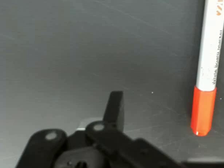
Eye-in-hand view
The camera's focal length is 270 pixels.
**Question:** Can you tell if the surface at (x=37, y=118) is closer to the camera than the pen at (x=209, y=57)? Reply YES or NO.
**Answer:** NO

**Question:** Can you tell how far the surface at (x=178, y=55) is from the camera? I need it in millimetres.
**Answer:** The depth is 233 millimetres.

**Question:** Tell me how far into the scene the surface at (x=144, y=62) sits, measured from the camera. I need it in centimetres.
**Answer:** Around 24.2 centimetres.

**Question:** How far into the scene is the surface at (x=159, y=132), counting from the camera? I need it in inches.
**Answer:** Roughly 10.8 inches.

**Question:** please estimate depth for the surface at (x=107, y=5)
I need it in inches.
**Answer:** 8.8 inches, roughly.

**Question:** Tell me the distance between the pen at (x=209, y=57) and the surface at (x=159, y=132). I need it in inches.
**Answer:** 4.0 inches or so.

